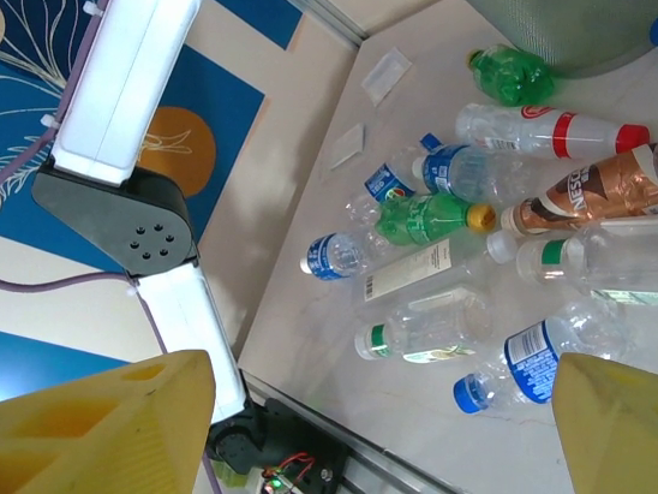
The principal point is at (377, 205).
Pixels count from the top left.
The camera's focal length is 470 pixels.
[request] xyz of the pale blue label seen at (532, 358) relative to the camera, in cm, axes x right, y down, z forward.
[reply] (11.9, 11.7, 35.8)
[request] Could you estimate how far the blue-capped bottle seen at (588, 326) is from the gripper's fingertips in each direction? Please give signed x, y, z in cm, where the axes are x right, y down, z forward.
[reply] (17.3, 6.5, 29.1)
